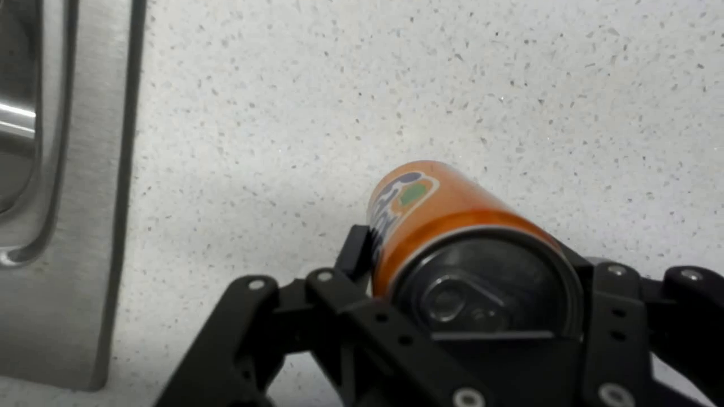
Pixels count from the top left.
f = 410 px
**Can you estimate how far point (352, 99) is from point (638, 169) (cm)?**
Roughly 15.2 cm.

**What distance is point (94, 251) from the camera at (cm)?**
About 23.0 cm from the camera.

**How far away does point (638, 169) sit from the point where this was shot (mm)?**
Somewhere near 214 mm.

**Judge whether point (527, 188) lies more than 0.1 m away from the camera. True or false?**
true

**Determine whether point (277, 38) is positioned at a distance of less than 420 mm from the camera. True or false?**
true

